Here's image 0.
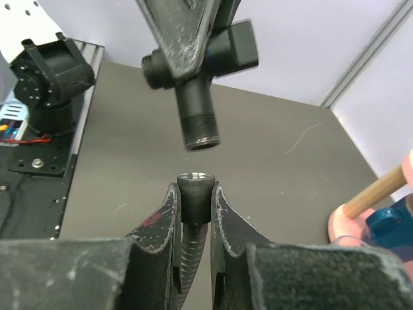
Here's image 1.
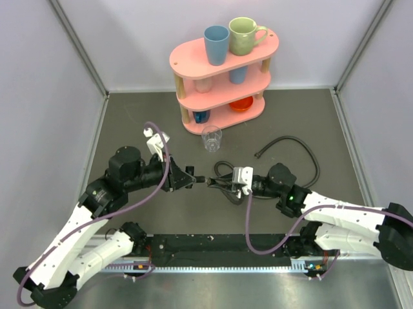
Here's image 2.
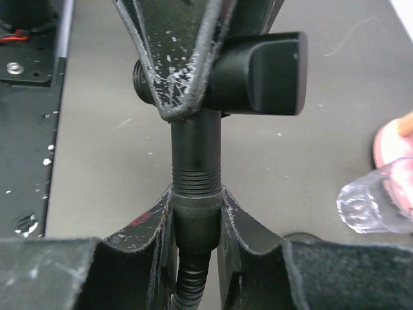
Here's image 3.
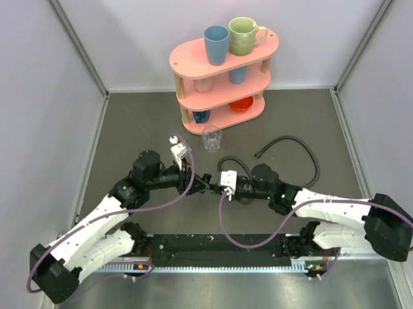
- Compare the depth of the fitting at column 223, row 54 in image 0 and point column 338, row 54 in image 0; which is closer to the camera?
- The fitting at column 223, row 54 in image 0.
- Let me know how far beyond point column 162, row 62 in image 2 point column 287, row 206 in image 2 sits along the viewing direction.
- 24 centimetres.
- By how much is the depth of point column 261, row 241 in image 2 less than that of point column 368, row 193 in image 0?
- 36 centimetres.
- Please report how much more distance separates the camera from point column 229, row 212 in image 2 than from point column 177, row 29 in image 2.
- 3 centimetres.
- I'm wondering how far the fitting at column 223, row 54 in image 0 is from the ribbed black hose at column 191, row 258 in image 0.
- 11 centimetres.
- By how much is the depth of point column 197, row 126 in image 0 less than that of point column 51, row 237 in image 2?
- 11 centimetres.
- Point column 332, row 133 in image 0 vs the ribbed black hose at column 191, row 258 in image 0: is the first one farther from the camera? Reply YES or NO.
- YES.
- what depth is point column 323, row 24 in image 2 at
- 51 centimetres.
